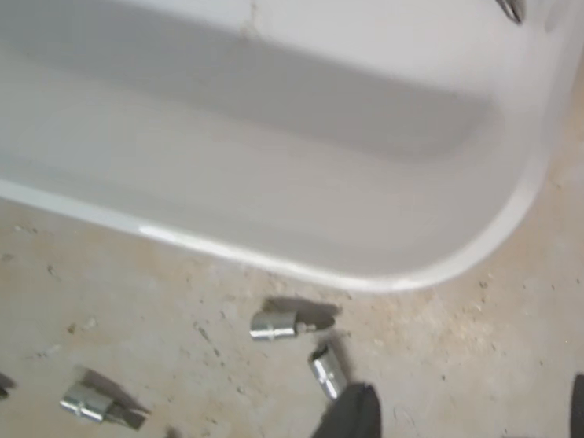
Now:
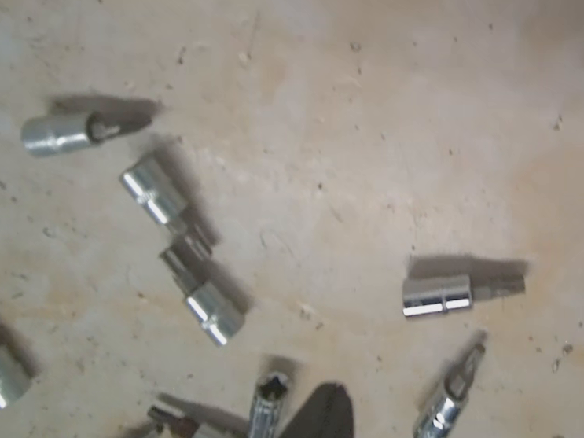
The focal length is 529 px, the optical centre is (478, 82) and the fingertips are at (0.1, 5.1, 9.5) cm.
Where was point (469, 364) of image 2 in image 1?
out of view
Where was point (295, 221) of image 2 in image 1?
[421, 401]
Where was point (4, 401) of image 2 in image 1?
out of view
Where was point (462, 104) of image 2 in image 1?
[553, 331]
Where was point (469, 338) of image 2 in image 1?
out of view
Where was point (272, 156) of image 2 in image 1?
[412, 353]
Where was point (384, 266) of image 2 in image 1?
out of view
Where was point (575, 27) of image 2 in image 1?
out of view
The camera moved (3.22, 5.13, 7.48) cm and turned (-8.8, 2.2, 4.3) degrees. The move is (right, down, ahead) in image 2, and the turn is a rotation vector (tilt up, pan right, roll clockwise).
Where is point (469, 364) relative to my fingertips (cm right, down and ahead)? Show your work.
Match in image 1: out of view, so can't triangulate
Depth by eye ≈ 17.3 cm
Right of the camera ≈ -0.3 cm
Down from the camera ≈ 8.6 cm
From the fingertips = (right, down, depth) - fingertips = (-0.3, 8.6, 17.3) - (0.1, 5.1, 9.5) = (-0.4, 3.5, 7.8) cm
Is that point where the fingertips would close? no
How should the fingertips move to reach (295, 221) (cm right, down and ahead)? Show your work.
Match in image 1: (421, 401)
Lens distortion: small
With the camera's turn undone = (421, 401) rotated by (8.8, -2.2, -4.3) degrees = (425, 304)
Parallax in x = 425 - 295 = 130 px
Pixels from centre = 425 - 478 = -53 px
Depth = (focal length × move right - pixels from centre × move ahead) / parallax = (529 × 3.22 - (-53) × 7.48) / 130 = (1703.38 - (-396.44)) / 130 = 2099.82 / 130 = 16.2 cm
Right of the camera ≈ -5.6 cm
Down from the camera ≈ 4.0 cm
From the fingertips = (right, down, depth) - fingertips = (-5.6, 4.0, 16.2) - (0.1, 5.1, 9.5) = (-5.7, -1.1, 6.7) cm
Is that point where the fingertips would close? no
